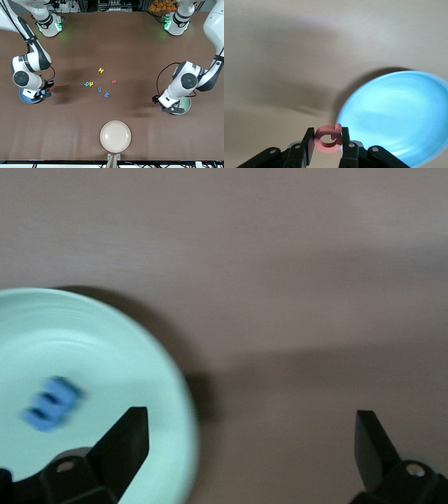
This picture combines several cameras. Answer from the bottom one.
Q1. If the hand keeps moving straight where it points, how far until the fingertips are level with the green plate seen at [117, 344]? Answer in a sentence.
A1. Ignoring sideways offset, the green plate seen at [117, 344] is ahead of the fingertips along the tool axis by 0.082 metres.

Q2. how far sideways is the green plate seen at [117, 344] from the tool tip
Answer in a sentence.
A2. Seen from the wrist camera, the green plate seen at [117, 344] is offset from the fingertips by 0.099 metres left.

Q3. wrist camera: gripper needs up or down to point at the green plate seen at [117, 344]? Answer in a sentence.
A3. In the camera picture, the jaws need to travel toward the green plate seen at [117, 344] by going up.

